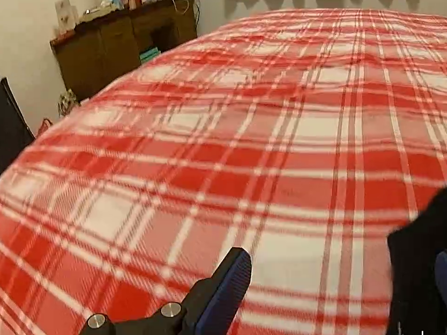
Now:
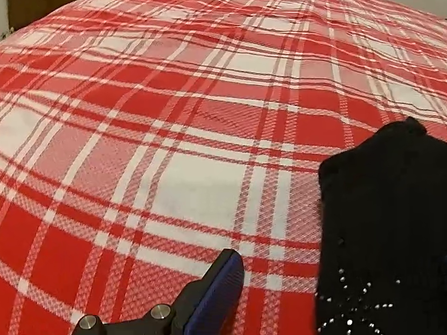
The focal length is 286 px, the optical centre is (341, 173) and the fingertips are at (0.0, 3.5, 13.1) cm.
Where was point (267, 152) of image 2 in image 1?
[341, 223]
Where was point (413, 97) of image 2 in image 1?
out of view
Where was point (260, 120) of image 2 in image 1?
[332, 191]
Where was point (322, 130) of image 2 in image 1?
[387, 193]
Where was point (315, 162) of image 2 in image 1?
[384, 228]
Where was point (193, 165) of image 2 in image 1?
[280, 242]
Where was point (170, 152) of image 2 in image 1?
[259, 230]
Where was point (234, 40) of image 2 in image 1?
[297, 103]
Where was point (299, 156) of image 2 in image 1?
[369, 224]
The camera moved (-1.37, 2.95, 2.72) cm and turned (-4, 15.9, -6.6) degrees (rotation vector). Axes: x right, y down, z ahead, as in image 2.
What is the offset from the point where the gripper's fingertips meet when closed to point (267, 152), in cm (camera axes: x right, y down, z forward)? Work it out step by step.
In image 1: (341, 223)
Lens distortion: small
Without the rotation = (341, 223) rotated by (4, -15.9, 6.6) degrees = (255, 199)
Disparity in y = 199 - 152 = 47 px
Pixels from centre = 199 - 173 = 26 px
Depth = (focal length × move down - pixels from centre × move ahead) / disparity = (286 × 2.95 - 26 × 2.72) / 47 = (843.7 - 70.72) / 47 = 772.98 / 47 = 16.4 cm
Right of the camera ≈ -4.4 cm
Down from the camera ≈ -1.2 cm
From the fingertips = (right, down, depth) - fingertips = (-4.4, -1.2, 16.4) - (0.0, 3.5, 13.1) = (-4.4, -4.7, 3.3) cm
Is that point where the fingertips would close? no
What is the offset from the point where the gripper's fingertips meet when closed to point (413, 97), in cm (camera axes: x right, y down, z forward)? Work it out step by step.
In image 1: out of view, so can't triangulate
Estimated depth ≈ 28.7 cm
Right of the camera ≈ 7.6 cm
Down from the camera ≈ -8.1 cm
From the fingertips = (right, down, depth) - fingertips = (7.6, -8.1, 28.7) - (0.0, 3.5, 13.1) = (7.6, -11.6, 15.6) cm
Is that point where the fingertips would close? no
